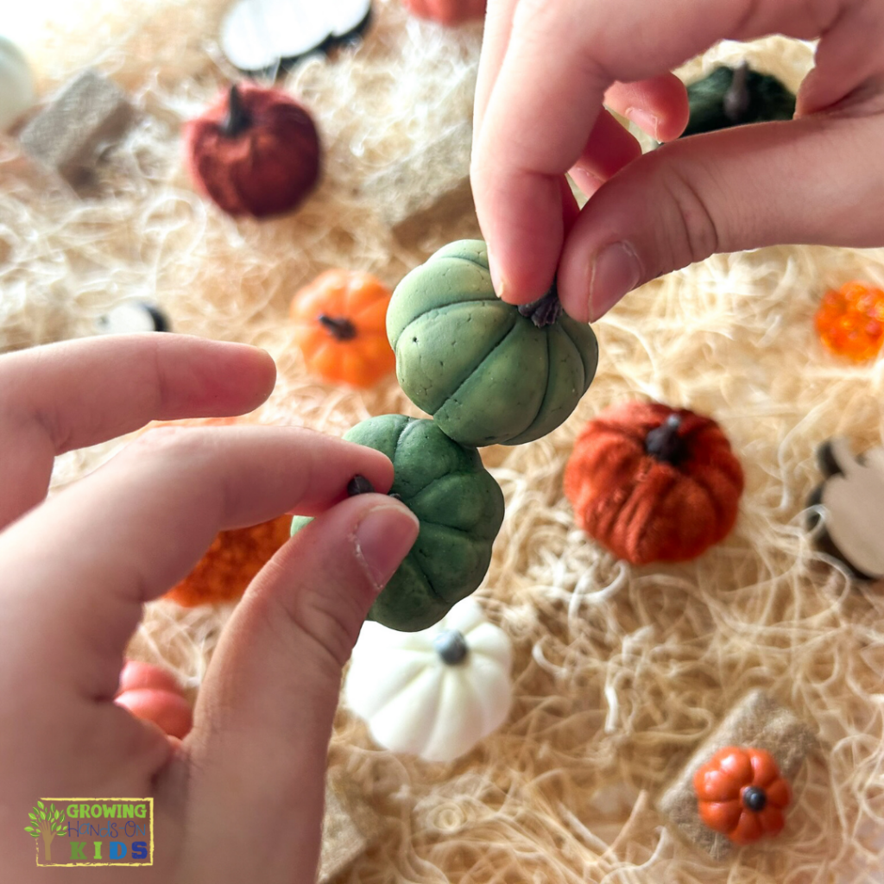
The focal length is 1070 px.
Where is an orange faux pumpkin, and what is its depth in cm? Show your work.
Pixel: (227, 546)
Opposite edges: (225, 600), (234, 416)
Size in the image = √((234 − 225)² + (600 − 416)²) = 184 px
True size ≈ 4.3 cm
Distance = focal length × true size / size in the image = 1070 × 4.3 / 184 = 25.0 cm
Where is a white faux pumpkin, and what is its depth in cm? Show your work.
Pixel: (432, 684)
Opposite edges: (347, 704), (510, 664)
Size in the image = √((510 − 347)² + (704 − 664)²) = 168 px
True size ≈ 3.9 cm
Distance = focal length × true size / size in the image = 1070 × 3.9 / 168 = 24.8 cm
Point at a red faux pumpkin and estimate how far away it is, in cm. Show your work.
Pixel: (653, 482)
Opposite edges: (568, 461), (738, 503)
Size in the image = √((738 − 568)² + (503 − 461)²) = 175 px
True size ≈ 4.1 cm
Distance = focal length × true size / size in the image = 1070 × 4.1 / 175 = 25.1 cm
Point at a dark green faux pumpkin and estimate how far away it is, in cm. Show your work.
Pixel: (440, 515)
Opposite edges: (426, 419), (438, 620)
Size in the image = √((438 − 426)² + (620 − 419)²) = 201 px
True size ≈ 3.5 cm
Distance = focal length × true size / size in the image = 1070 × 3.5 / 201 = 18.6 cm
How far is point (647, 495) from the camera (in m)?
0.247
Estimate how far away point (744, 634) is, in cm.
26.1
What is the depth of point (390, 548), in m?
0.171
